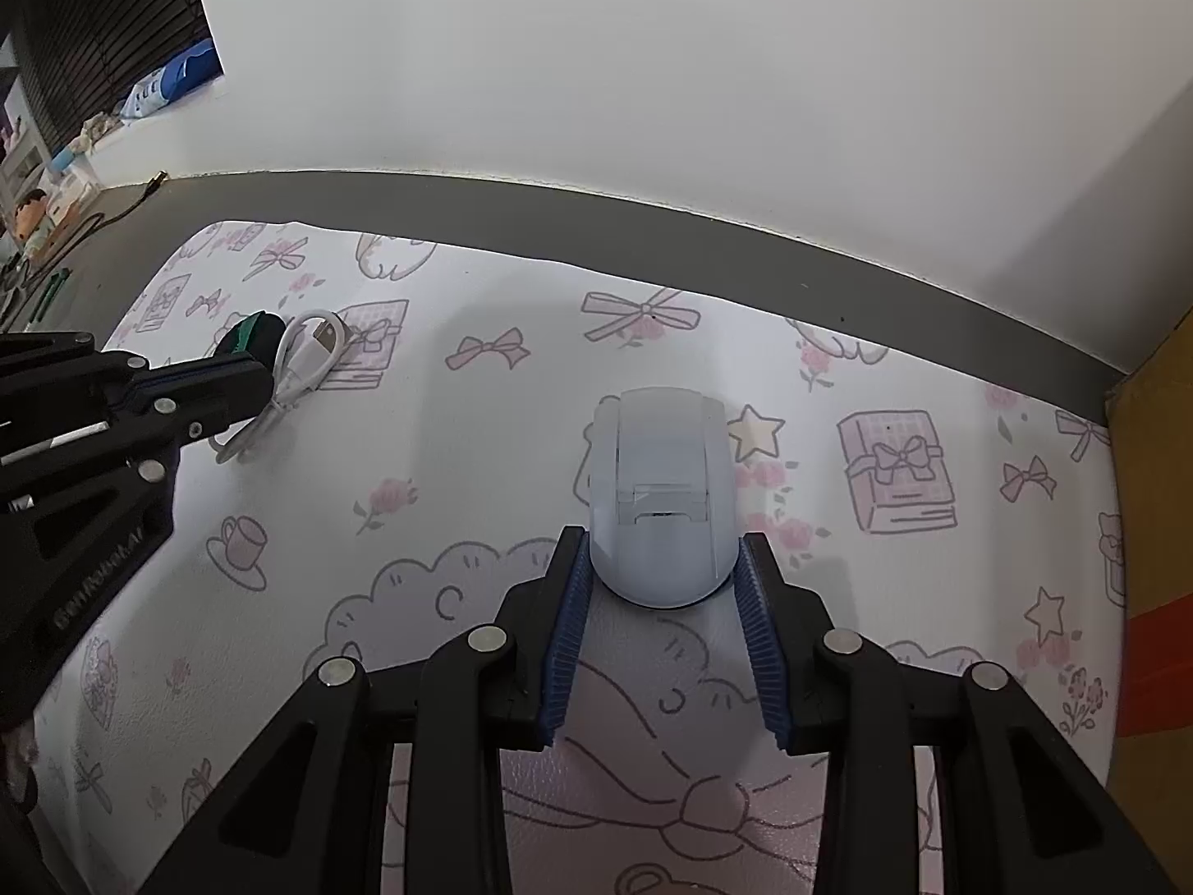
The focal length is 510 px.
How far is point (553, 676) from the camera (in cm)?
7.3
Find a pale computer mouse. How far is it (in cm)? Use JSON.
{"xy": [663, 528], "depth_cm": 11.9}
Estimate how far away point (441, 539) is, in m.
0.129
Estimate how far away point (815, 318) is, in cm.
17.5
